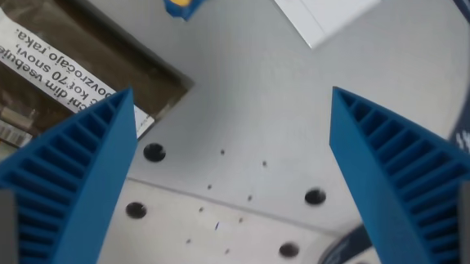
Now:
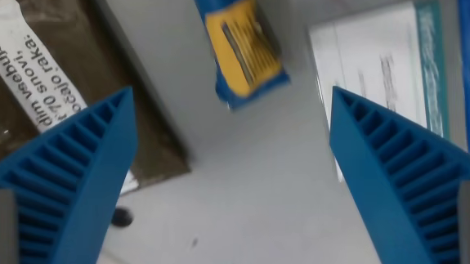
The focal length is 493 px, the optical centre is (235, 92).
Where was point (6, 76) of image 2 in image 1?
[17, 69]
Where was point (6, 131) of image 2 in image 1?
[34, 111]
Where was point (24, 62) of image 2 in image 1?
[24, 52]
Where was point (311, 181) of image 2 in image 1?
[289, 60]
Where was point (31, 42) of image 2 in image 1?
[21, 33]
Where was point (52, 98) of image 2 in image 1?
[58, 73]
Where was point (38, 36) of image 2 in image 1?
[24, 27]
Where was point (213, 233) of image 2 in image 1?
[233, 137]
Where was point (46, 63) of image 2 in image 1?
[39, 46]
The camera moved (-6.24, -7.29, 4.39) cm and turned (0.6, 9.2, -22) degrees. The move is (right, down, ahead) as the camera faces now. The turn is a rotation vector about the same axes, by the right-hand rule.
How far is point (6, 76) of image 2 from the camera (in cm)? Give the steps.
In image 1: (17, 69)
Lens distortion: small
Without the rotation = (17, 69) rotated by (-0.6, -9.2, 22) degrees = (-57, -30)
Shift in y = -30 - 76 = -106 px
Pixels from centre = -30 - 92 = -122 px
Depth = (focal length * move down - pixels from centre * move ahead) / shift = (493 * (-7.29) - (-122) * 4.39) / (-106) = (-3593.97 - (-535.58)) / (-106) = -3058.39 / (-106) = 28.9 cm
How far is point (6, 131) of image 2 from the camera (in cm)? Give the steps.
In image 1: (34, 111)
Lens distortion: small
Without the rotation = (34, 111) rotated by (-0.6, -9.2, 22) degrees = (-56, 19)
Shift in y = 19 - 131 = -112 px
Pixels from centre = 19 - 92 = -73 px
Depth = (focal length * move down - pixels from centre * move ahead) / shift = (493 * (-7.29) - (-73) * 4.39) / (-112) = (-3593.97 - (-320.47)) / (-112) = -3273.5 / (-112) = 29.2 cm
